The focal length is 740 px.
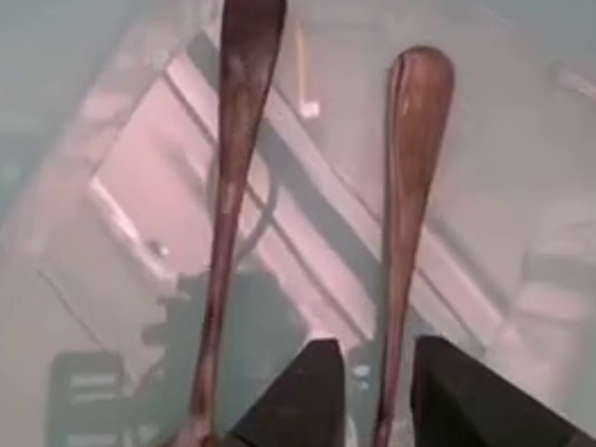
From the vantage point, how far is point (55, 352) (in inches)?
7.11

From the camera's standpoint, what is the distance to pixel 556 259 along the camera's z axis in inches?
7.90

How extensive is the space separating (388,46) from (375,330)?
0.253 ft

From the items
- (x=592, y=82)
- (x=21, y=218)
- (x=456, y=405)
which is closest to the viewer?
(x=456, y=405)

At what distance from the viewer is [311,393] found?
0.275 ft

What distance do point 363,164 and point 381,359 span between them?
0.170 feet

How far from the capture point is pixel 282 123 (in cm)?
19.6

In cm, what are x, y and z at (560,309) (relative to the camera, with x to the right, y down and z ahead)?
(7.1, 2.4, 19.9)

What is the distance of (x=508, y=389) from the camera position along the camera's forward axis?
0.085 metres

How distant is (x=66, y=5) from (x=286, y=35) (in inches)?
2.30

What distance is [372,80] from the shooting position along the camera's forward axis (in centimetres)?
20.1

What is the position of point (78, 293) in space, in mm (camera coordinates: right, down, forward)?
(-55, 18, 183)

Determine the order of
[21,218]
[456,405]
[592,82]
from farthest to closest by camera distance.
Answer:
[592,82] > [21,218] > [456,405]

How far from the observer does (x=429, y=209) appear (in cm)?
19.8

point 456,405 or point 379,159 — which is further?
point 379,159

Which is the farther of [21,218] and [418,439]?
[21,218]

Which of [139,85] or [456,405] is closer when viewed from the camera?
[456,405]

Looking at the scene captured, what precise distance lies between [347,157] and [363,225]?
0.019 meters

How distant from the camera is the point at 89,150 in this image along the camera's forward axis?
189mm

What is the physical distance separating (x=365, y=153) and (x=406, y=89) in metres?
0.020

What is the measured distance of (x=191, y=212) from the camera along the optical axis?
190 mm

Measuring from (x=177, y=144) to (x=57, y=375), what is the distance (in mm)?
66

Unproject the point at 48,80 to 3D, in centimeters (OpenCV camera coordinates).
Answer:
(-6.5, -3.7, 19.1)
